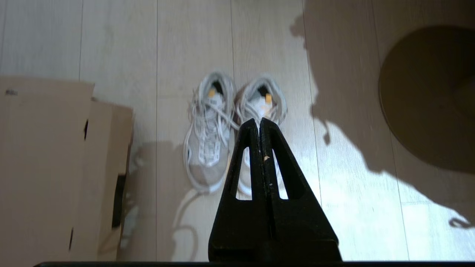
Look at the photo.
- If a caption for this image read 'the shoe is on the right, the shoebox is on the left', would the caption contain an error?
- No
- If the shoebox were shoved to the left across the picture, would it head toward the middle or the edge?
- The edge
